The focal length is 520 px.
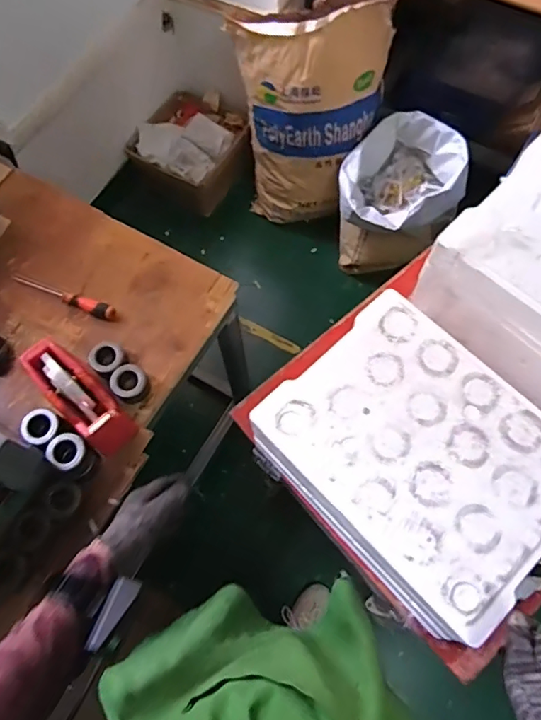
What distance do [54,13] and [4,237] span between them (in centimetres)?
68.5

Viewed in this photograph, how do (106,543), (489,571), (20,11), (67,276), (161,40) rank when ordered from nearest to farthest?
(106,543), (489,571), (67,276), (20,11), (161,40)

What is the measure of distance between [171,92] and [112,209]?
50.8cm

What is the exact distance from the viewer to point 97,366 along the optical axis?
35.56 inches

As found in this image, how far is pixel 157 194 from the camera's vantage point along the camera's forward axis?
5.600ft

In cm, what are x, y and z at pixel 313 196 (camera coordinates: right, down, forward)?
(13.6, -51.8, 164.4)

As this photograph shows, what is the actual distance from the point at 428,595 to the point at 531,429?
0.250 metres

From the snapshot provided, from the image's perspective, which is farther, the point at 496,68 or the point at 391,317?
the point at 496,68

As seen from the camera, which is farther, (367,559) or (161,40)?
(161,40)

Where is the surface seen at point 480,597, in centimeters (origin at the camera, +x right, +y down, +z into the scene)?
(24.3, 27.5, 59.9)

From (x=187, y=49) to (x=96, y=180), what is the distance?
53.2 cm

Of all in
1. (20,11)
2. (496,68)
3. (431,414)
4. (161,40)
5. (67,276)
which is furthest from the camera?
(496,68)

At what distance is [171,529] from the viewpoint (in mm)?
1427

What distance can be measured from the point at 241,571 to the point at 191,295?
2.833 ft

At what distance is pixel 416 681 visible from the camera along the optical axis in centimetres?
121.6

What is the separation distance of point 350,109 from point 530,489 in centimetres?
114.1

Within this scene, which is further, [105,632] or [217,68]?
[217,68]

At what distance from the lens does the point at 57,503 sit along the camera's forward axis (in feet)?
2.657

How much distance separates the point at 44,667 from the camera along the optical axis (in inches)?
18.26

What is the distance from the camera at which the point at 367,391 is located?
69.8cm

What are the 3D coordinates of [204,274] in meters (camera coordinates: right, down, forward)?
(-0.126, -0.164, 0.989)

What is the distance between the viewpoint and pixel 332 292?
1811mm

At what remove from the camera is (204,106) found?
1.792 meters
